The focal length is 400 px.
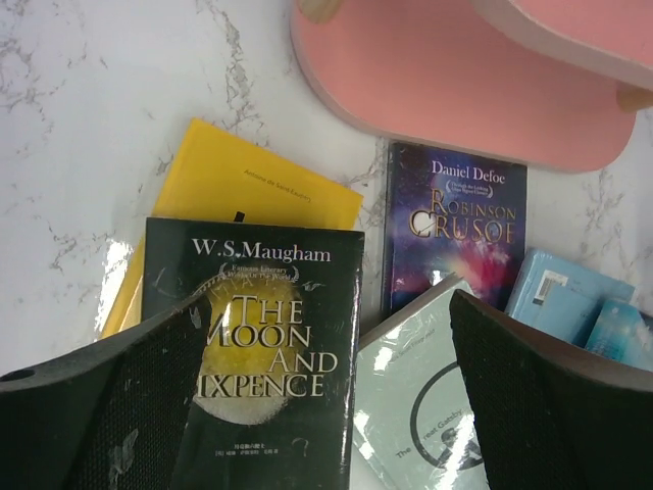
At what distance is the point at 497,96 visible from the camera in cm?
37.4

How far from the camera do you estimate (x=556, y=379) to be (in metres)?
0.08

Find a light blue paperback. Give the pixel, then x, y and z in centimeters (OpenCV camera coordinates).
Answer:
[561, 296], at (21.7, 4.7, 37.6)

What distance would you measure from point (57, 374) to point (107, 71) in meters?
0.28

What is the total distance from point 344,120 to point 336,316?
0.17 meters

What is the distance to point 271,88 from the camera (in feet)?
1.08

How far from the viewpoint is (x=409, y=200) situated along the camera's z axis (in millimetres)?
351

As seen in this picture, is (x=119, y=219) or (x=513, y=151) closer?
(x=119, y=219)

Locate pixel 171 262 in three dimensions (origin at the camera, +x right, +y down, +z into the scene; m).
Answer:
(-0.108, 0.011, 0.267)

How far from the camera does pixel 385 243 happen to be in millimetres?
358

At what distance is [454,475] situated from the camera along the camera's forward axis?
345mm

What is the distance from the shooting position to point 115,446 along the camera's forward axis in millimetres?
84

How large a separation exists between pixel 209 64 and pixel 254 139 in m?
0.07

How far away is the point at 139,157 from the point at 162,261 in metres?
0.09

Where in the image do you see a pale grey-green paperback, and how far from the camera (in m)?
(418, 408), 0.329 m

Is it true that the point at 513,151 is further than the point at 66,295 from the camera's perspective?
Yes

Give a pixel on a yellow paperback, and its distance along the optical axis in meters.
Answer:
[245, 189], 0.305 meters

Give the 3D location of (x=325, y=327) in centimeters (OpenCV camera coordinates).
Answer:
(-0.5, 5.8, 28.8)

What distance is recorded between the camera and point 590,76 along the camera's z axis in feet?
1.37

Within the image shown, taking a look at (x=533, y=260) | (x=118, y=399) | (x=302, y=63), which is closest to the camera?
(x=118, y=399)
